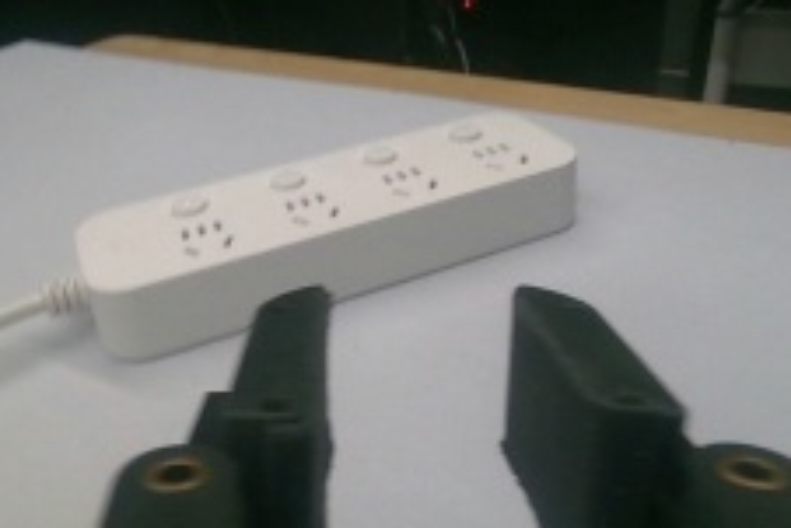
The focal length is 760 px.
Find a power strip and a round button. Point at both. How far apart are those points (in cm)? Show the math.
Power strip: pixel (351, 222), depth ≈ 28.6 cm
Round button: pixel (187, 204), depth ≈ 30.6 cm
Offset across the image ≈ 6.6 cm
Depth offset = 30.6 − 28.6 = 2.0 cm
Straight-line distance = √(offset across the image² + depth offset²) = √(6.6² + 2.0²) = 6.9 cm
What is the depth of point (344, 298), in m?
0.297
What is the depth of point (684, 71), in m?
1.877
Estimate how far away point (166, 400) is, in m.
0.257
